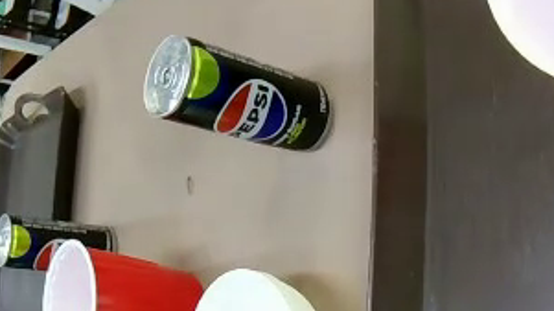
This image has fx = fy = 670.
Which vertical rule-of-thirds line is the red cup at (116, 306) nearer to: right or left?
Answer:
left
If this photo were mirrored left to right, would the red cup end up on the left half?
Answer:
no
